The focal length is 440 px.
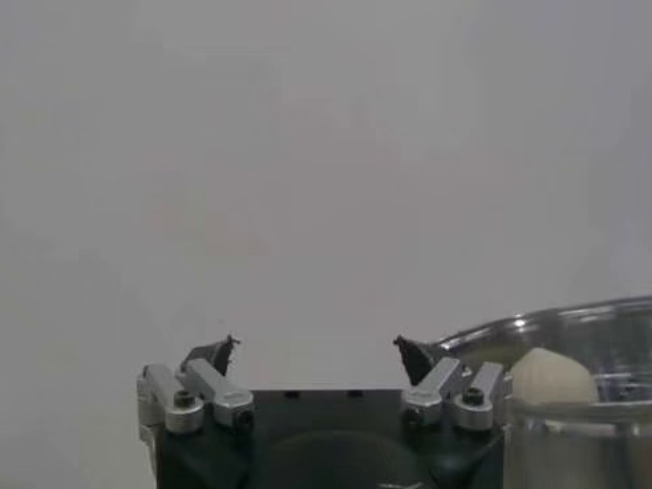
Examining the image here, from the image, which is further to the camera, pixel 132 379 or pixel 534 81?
pixel 534 81

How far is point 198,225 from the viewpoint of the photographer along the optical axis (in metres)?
0.590

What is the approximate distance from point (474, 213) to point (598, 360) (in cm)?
27.0

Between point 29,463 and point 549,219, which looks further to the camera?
point 549,219

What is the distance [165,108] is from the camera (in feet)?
1.907

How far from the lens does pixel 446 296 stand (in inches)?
25.98

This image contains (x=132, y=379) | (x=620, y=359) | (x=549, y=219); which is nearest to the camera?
(x=620, y=359)

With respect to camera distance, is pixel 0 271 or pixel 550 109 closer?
pixel 0 271

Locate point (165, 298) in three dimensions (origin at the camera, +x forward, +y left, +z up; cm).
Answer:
(58.0, 22.0, -7.3)

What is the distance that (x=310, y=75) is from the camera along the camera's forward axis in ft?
2.050

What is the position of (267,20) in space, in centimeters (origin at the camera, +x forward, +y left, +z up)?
(60.3, 8.2, 30.9)

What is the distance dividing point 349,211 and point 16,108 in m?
0.468

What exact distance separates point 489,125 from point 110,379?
656 millimetres

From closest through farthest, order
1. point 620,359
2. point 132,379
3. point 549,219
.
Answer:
point 620,359
point 132,379
point 549,219

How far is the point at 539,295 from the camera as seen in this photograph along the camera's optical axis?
0.687m

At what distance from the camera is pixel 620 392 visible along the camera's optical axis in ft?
1.446

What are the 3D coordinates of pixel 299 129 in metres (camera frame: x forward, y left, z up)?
(0.620, 0.039, 0.162)

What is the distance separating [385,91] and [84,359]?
564mm

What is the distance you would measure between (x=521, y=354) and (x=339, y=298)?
0.795 feet

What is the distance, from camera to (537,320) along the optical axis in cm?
48.5

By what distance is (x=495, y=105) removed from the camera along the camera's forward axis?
68.5cm

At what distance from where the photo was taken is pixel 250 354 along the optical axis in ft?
1.972

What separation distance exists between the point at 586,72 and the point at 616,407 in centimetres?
65.9
